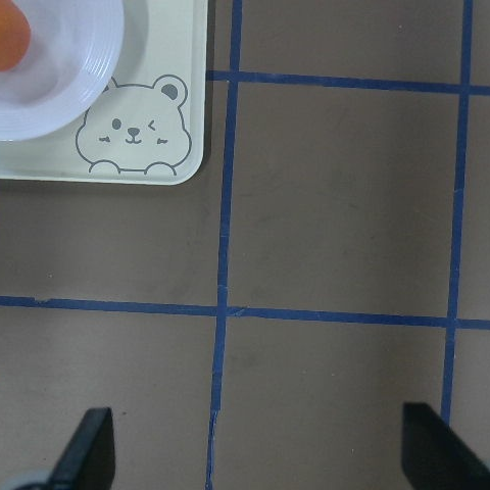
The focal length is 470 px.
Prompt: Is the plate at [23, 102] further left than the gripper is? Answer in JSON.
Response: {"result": true}

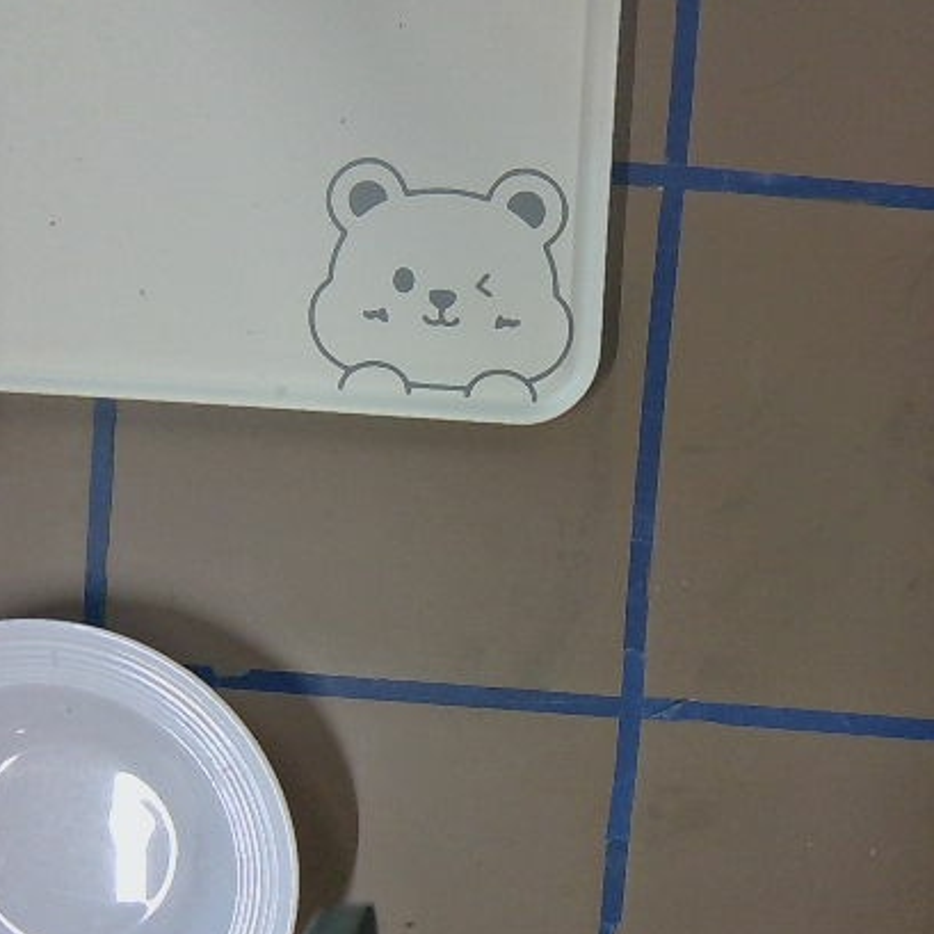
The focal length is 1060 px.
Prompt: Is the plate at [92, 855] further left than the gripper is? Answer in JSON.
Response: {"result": true}

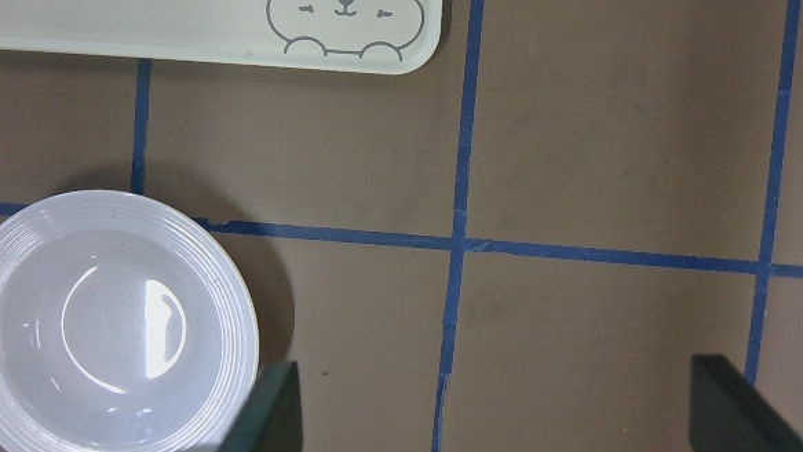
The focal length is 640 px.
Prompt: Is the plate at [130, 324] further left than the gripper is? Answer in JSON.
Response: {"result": true}

